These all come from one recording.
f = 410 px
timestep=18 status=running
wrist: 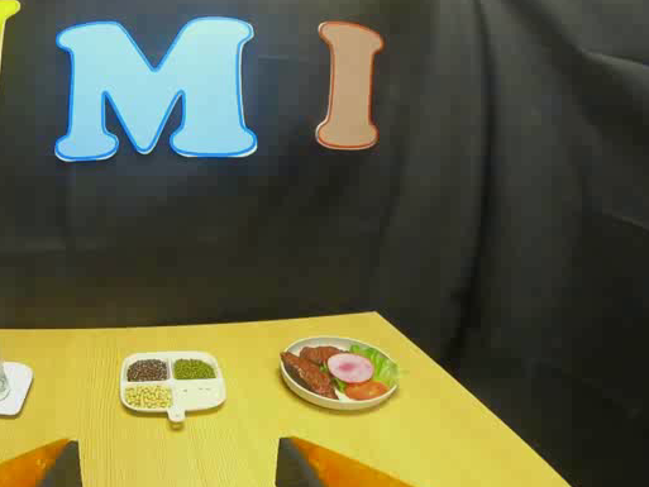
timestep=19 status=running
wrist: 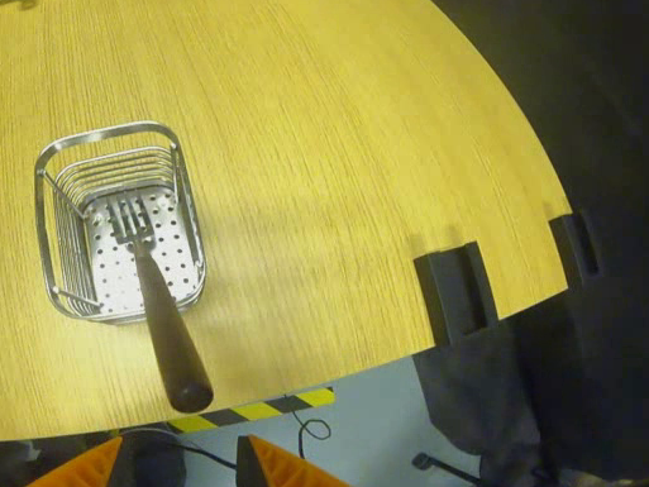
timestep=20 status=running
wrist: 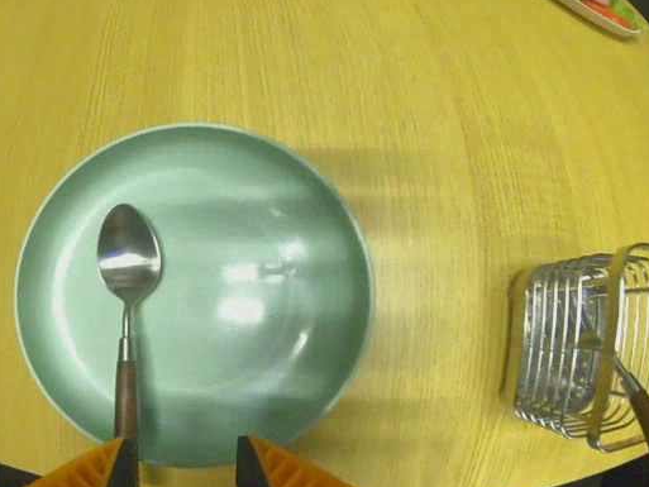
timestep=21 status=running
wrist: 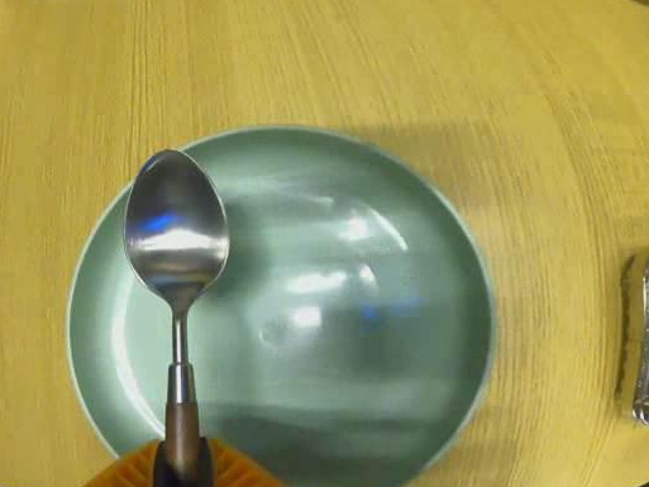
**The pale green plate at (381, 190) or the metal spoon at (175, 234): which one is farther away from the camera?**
The pale green plate is further.

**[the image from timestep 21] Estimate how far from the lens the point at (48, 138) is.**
The depth is 0.224 m.

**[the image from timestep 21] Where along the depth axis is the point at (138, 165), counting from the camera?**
The camera is 0.214 m from the point at (138, 165).

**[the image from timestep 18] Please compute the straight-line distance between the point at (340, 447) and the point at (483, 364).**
0.578 m

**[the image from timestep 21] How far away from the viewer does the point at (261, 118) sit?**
I'd say 0.217 m.

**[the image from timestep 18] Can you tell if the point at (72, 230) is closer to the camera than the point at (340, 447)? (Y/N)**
N.

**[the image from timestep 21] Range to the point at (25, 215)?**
Somewhere near 0.212 m.

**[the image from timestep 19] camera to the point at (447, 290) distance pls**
The point at (447, 290) sits about 0.303 m away.

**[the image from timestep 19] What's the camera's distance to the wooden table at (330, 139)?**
About 0.336 m.

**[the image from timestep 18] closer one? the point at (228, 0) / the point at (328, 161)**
Going with the point at (228, 0).

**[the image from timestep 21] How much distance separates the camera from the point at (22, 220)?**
0.211 m from the camera.

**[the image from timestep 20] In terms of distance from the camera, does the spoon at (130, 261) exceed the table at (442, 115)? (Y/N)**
N.

